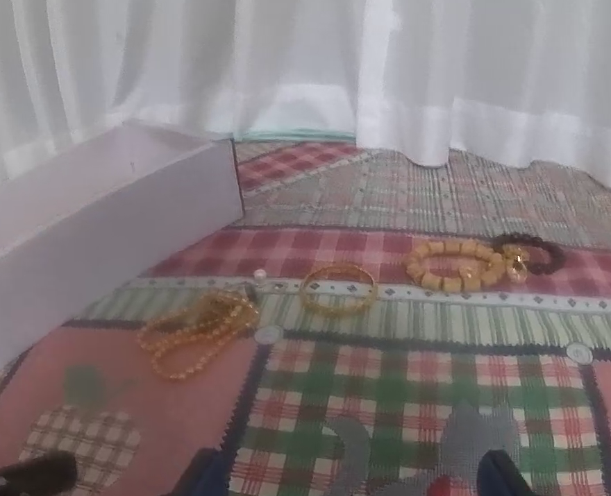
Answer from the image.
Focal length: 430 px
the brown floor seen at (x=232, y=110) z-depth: Not in this picture.
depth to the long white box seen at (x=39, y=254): 342 millimetres.
